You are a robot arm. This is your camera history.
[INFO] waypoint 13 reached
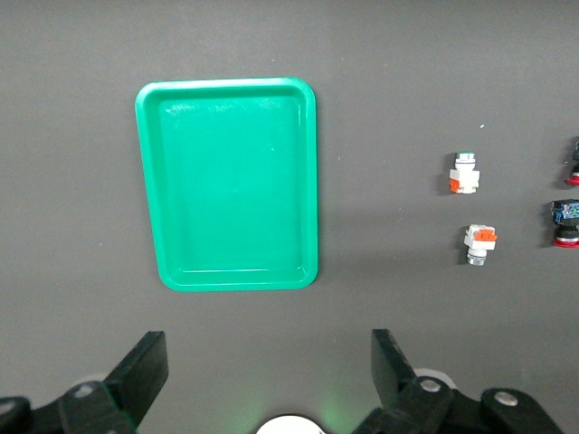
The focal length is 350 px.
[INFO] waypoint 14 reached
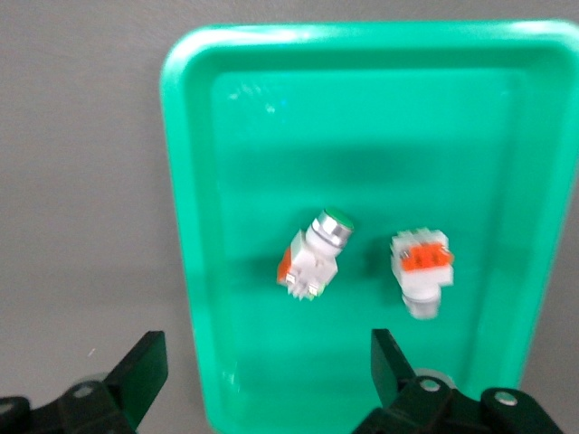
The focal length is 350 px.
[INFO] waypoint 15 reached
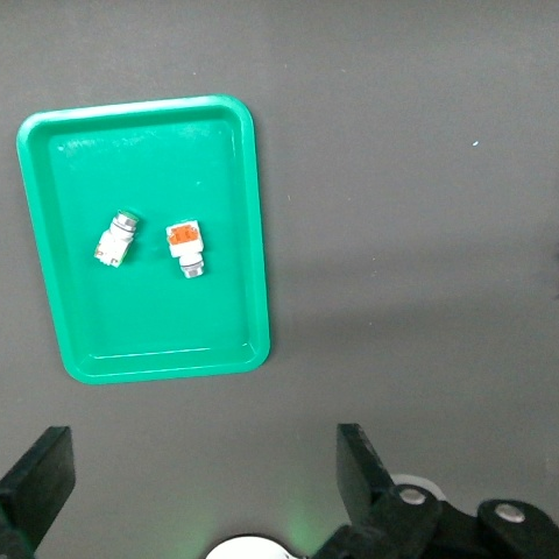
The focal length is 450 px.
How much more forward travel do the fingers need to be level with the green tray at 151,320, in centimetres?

42

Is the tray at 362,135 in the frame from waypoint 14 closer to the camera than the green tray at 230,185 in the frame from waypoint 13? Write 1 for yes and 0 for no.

1

